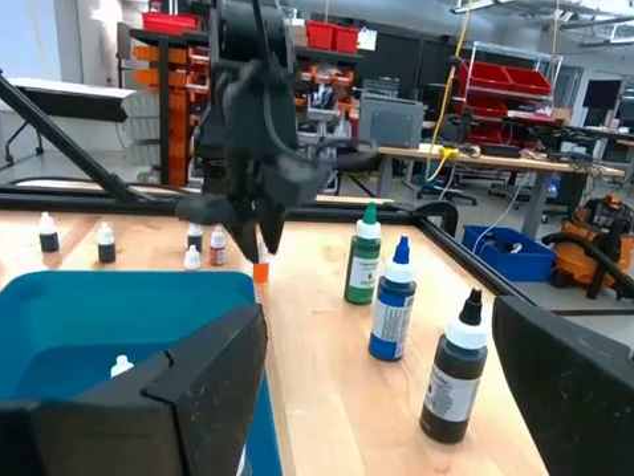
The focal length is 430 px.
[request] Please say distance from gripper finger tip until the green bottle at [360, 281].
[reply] The straight-line distance between the gripper tips and the green bottle at [360, 281] is 39.0cm.
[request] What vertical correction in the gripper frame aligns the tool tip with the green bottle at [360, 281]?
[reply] The up/down move of the end effector in its own frame that lines it up with the green bottle at [360, 281] is 16.4cm down.
